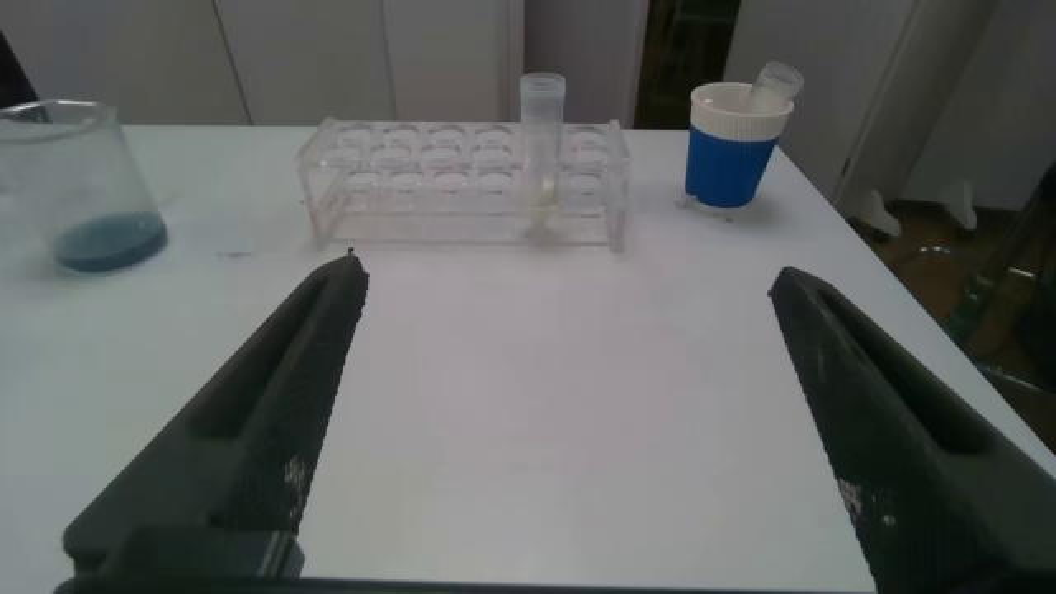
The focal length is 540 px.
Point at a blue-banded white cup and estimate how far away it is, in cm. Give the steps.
Position in the image: (735, 134)
Edge pixels: (734, 207), (743, 85)
Size in pixels = √((743 − 734)² + (207 − 85)²) = 122 px
True size ≈ 10.0 cm
Distance from the camera = focal length × true size ÷ size in pixels = 540 × 10.0 ÷ 122 = 44.3 cm
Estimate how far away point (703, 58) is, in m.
2.574
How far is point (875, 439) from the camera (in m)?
0.086
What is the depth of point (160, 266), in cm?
39.5
